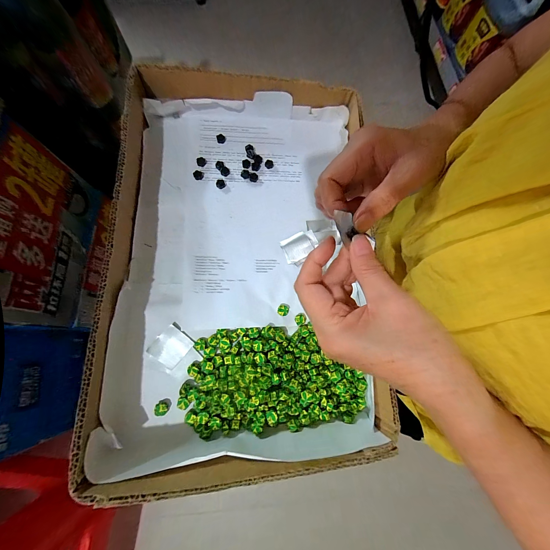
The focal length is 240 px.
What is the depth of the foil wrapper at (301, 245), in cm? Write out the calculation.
Opposite edges: (284, 256), (317, 239)
True size ≈ 4.8 cm
Size in the image = √((317 − 284)² + (256 − 239)²) = 37 px
Depth = focal length × true size ÷ size in the image = 240 × 4.8 ÷ 37 = 31.1 cm
